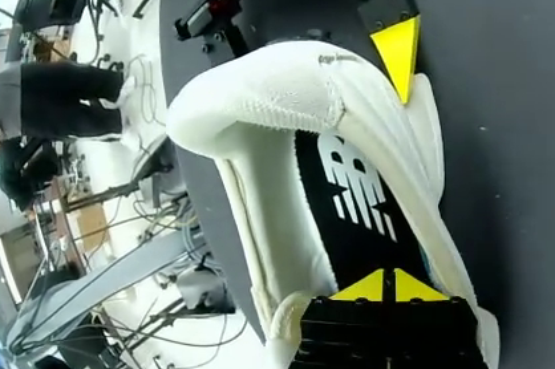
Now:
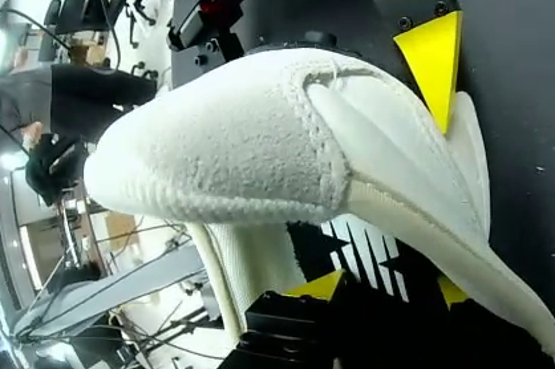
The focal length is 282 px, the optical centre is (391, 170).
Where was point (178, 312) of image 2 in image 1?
[156, 307]
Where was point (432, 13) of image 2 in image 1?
[398, 19]
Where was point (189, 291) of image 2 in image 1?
[163, 285]
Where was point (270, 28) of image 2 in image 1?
[261, 20]
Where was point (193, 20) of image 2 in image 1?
[202, 14]
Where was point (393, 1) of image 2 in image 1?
[370, 9]
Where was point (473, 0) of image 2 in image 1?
[432, 5]
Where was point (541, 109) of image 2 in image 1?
[482, 88]
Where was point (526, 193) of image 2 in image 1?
[472, 152]
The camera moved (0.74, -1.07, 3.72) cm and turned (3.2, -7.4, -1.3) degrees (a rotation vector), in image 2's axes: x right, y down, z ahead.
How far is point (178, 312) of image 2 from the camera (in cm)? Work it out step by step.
Match in image 1: (156, 307)
Lens distortion: too large to triangulate
Depth ≈ 149.5 cm
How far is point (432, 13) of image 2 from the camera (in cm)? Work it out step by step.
Match in image 1: (398, 19)
Lens distortion: too large to triangulate
Depth ≈ 6.9 cm
